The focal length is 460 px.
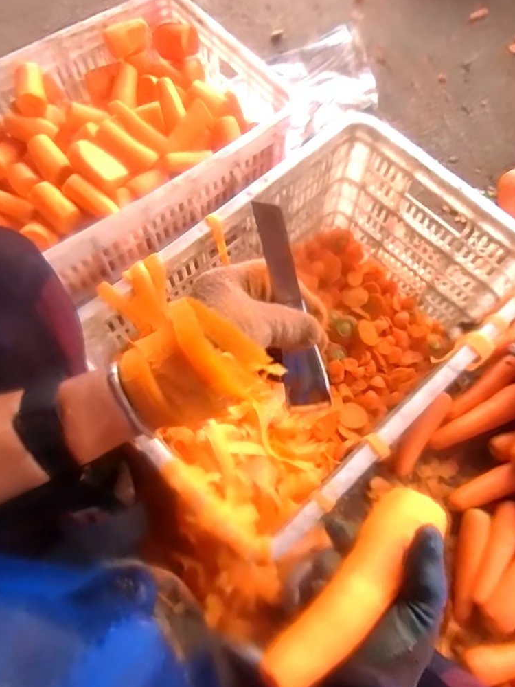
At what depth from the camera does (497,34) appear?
116.8 cm

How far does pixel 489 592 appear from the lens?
0.640 metres

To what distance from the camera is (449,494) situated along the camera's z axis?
0.725 meters

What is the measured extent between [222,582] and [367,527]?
35.6cm

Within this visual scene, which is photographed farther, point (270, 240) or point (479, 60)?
point (479, 60)

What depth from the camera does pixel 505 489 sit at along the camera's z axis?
2.300 ft

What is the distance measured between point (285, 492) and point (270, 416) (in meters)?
0.109

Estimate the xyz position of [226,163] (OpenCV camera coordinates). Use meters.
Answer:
(-0.044, -0.252, 0.661)

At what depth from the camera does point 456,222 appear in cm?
63.5

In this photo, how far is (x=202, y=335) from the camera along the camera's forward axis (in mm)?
296

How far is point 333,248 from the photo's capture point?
0.839 metres

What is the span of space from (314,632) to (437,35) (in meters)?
1.339

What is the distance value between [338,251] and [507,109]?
61.9 cm

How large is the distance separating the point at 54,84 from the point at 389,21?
2.840 ft

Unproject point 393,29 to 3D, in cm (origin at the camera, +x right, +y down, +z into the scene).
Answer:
(33.6, -77.5, 116.6)

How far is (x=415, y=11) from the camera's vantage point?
3.925ft

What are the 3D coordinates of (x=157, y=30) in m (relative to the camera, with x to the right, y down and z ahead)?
(-0.168, -0.526, 0.803)

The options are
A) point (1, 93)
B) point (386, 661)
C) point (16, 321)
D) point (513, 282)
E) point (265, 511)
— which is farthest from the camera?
point (1, 93)

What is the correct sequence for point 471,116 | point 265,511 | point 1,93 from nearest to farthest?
point 265,511 → point 1,93 → point 471,116

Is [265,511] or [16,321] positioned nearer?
[16,321]

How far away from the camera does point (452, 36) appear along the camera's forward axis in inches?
45.15

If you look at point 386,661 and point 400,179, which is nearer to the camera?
point 386,661

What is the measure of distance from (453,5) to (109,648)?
59.48 inches
